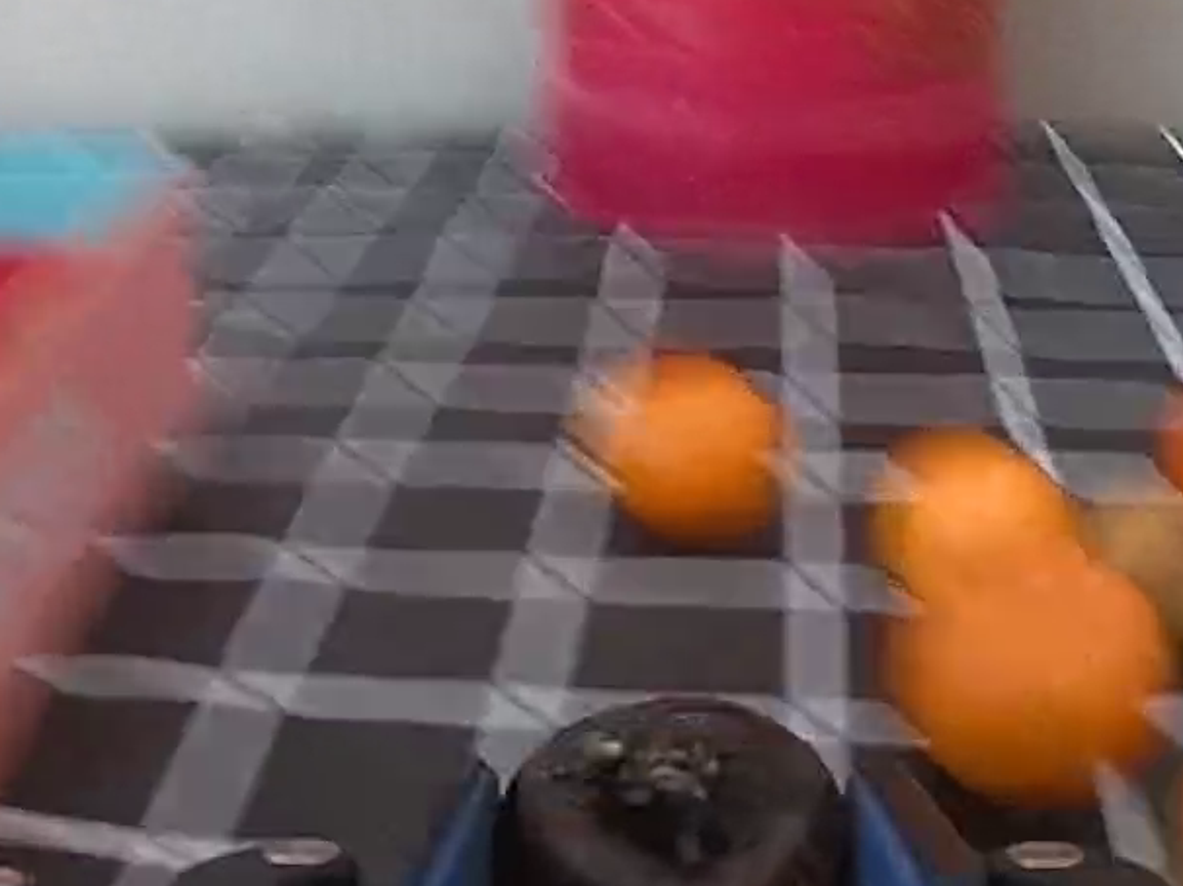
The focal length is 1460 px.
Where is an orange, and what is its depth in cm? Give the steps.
Location: (682, 440)
Edge pixels: (581, 441), (781, 456)
Size in the image = √((781 − 581)² + (456 − 441)²) = 201 px
True size ≈ 3.7 cm
Distance from the camera = focal length × true size ÷ size in the image = 1460 × 3.7 ÷ 201 = 26.9 cm
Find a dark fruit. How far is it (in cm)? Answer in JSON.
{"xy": [670, 853], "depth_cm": 11.7}
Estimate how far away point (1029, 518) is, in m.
0.225
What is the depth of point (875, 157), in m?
0.398
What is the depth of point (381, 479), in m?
0.292
